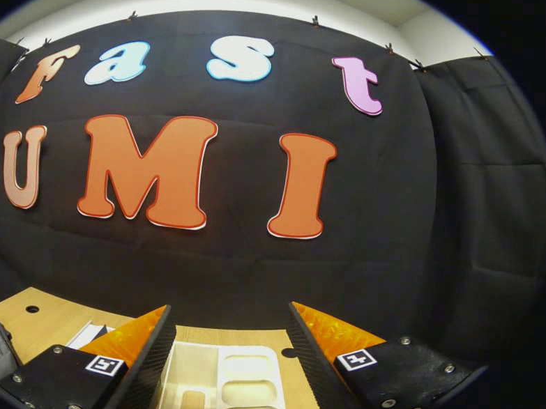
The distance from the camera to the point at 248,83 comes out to 54.9 centimeters.
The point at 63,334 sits 31.1 centimeters from the camera.
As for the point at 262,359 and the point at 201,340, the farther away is the point at 201,340.
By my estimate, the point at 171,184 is 50.5 centimeters from the camera.
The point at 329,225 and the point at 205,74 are 60.8 centimeters apart.
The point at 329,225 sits 64.0 centimeters from the camera.
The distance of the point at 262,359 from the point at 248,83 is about 74.2 centimeters.
